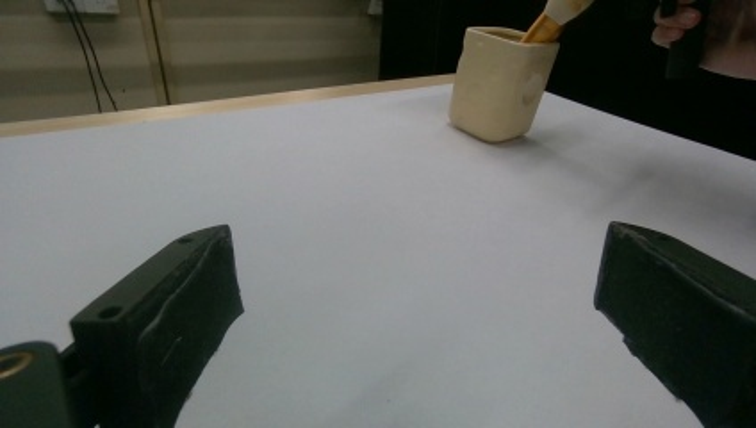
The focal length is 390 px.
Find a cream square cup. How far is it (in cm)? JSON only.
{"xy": [505, 66], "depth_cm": 39.0}
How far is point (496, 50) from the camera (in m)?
0.389
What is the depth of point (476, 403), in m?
0.178
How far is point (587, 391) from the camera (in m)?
0.191
